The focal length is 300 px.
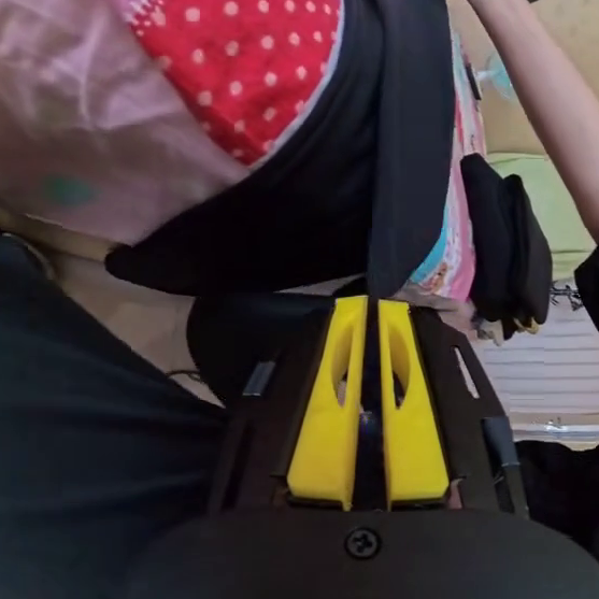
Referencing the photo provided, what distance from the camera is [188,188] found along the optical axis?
206mm

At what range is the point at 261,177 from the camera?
0.662 ft

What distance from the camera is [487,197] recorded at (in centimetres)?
59.4

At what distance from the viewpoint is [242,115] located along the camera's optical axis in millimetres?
152

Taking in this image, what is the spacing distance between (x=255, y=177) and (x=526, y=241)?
2.061 ft

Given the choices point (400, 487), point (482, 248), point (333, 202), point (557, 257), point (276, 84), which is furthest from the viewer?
point (557, 257)

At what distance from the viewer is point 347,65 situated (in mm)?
169

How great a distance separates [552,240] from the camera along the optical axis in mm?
1667

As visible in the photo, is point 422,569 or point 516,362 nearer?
point 422,569

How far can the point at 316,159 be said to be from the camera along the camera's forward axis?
0.20 m

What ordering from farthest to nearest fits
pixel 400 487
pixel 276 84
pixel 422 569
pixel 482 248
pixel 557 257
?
pixel 557 257 → pixel 482 248 → pixel 276 84 → pixel 400 487 → pixel 422 569

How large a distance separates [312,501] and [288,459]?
0.45 inches

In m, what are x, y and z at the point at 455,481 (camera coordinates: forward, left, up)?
(0.055, -0.033, -0.042)

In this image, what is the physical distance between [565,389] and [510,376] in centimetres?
50.1

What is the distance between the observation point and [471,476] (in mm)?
54

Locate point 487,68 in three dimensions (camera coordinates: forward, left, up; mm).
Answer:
(1158, -929, 1300)

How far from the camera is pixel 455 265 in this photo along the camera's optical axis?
1.594 feet

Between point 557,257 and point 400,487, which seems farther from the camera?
point 557,257

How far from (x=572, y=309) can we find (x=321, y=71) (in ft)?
8.54

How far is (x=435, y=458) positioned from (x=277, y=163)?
189 millimetres

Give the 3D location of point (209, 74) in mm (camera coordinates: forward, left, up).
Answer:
(126, 50, 108)

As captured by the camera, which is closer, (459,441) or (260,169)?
(459,441)

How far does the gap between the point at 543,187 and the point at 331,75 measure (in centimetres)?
251.3
